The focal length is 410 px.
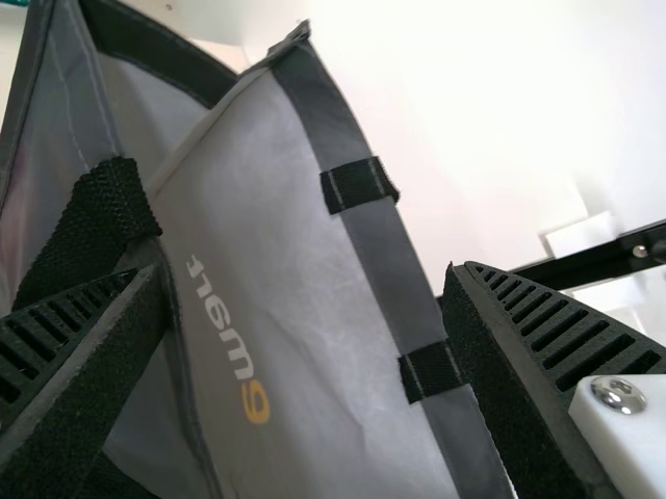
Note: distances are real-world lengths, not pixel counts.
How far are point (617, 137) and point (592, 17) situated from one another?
0.125 meters

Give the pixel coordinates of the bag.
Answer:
[282, 199]

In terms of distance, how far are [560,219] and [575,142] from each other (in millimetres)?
85

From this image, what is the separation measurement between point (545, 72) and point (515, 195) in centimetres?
13.9

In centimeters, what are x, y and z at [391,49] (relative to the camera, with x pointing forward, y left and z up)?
(57.4, -8.2, 28.2)

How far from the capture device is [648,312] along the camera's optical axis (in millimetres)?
421

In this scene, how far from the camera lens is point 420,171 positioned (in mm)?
573

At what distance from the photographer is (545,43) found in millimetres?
443

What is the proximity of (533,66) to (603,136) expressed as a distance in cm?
11.0

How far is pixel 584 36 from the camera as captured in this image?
16.44 inches

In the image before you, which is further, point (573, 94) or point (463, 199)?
point (463, 199)

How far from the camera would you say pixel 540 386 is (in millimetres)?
69

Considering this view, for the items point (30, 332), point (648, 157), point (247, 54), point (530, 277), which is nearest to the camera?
point (30, 332)

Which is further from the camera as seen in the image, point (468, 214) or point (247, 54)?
point (247, 54)

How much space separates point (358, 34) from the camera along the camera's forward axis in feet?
1.991

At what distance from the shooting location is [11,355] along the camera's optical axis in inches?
2.91

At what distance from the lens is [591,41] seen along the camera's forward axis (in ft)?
1.359

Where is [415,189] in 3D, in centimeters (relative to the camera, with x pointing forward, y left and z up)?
(58.5, -11.7, 8.5)
